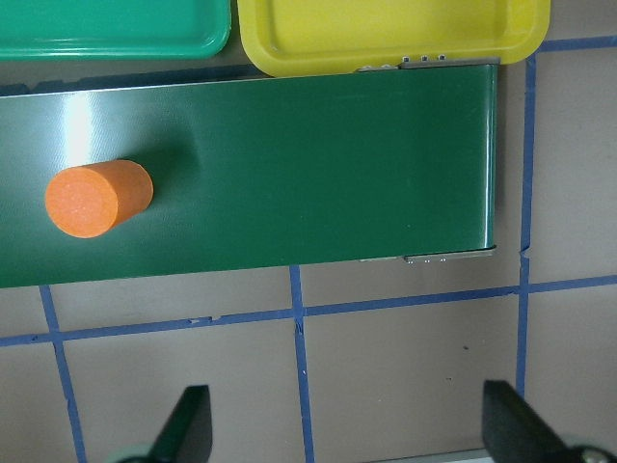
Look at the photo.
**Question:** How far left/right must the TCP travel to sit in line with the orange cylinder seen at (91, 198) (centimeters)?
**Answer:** 14.8 cm to the left, roughly.

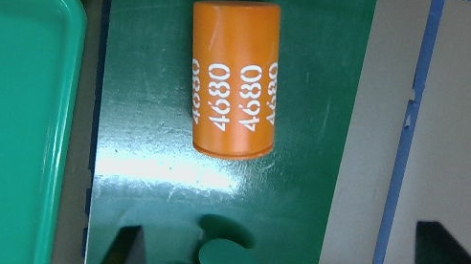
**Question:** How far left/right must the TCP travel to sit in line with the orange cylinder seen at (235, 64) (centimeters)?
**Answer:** 1.7 cm to the left, roughly.

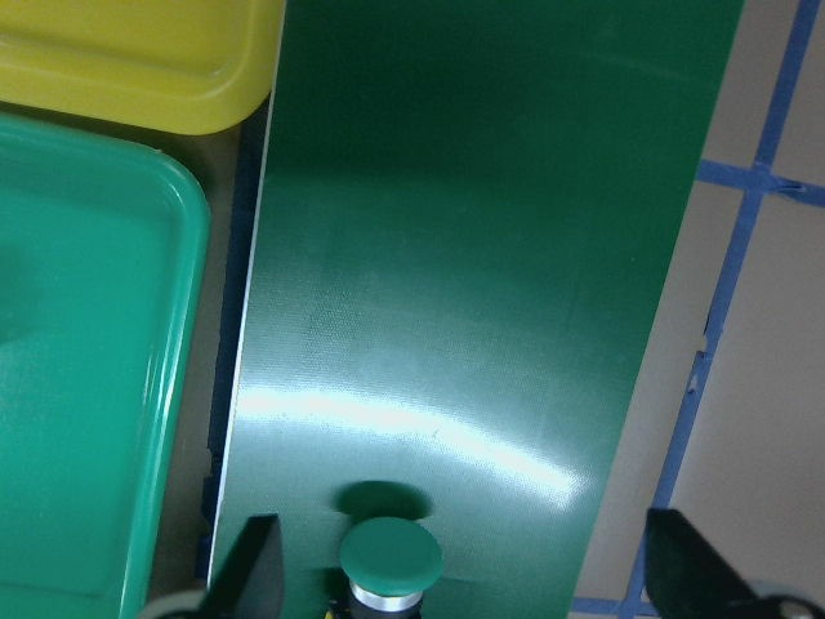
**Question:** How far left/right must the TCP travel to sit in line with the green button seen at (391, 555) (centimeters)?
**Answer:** 2.1 cm to the left, roughly.

